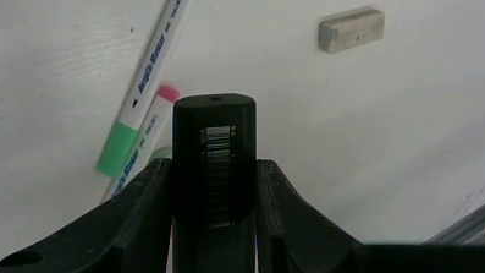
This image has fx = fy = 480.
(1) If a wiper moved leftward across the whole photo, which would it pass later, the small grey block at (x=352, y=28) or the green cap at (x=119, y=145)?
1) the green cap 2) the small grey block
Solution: 1)
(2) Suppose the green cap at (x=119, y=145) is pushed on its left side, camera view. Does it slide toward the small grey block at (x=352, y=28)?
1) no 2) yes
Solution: 2)
